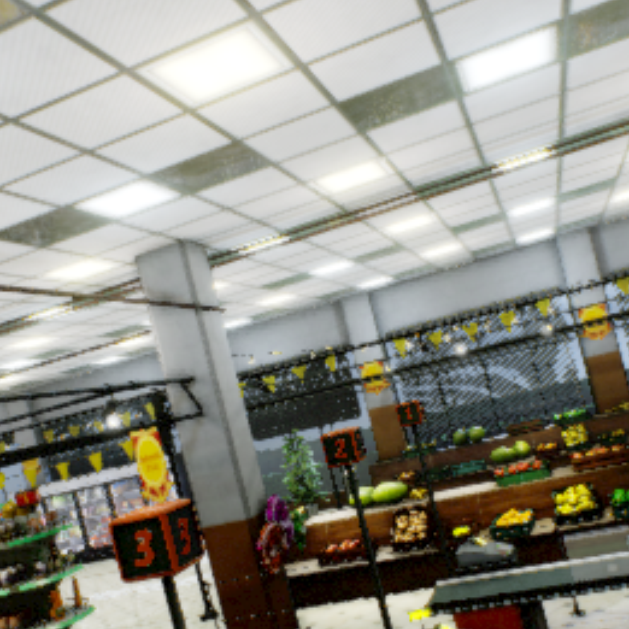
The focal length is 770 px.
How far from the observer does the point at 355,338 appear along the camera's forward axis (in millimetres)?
18759

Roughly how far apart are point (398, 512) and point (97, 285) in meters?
5.28

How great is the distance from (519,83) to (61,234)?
4.61 meters

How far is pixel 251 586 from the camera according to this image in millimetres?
8970

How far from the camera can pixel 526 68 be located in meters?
6.73

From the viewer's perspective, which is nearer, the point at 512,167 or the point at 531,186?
the point at 512,167

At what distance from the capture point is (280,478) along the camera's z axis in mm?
19648

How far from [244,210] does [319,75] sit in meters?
3.20

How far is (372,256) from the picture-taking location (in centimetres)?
1403

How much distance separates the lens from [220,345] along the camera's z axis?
961cm

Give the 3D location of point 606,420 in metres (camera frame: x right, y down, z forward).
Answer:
(6.13, 2.33, 16.25)

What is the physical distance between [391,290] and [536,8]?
13281mm

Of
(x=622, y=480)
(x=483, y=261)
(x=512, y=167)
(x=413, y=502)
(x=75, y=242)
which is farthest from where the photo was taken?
(x=483, y=261)

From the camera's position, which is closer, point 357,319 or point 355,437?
point 355,437

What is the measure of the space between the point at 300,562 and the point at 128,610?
370 cm

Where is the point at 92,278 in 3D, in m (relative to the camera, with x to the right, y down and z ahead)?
(-2.92, -0.41, 10.15)

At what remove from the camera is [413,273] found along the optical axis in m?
17.7

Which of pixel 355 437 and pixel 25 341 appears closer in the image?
pixel 355 437

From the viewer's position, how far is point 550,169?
1076 centimetres

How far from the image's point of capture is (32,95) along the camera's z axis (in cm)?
492

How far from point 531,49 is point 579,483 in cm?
609

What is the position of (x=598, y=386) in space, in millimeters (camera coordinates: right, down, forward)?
(6260, 1703, 17107)

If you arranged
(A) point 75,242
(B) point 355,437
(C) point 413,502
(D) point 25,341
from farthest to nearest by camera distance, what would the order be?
(D) point 25,341
(C) point 413,502
(A) point 75,242
(B) point 355,437
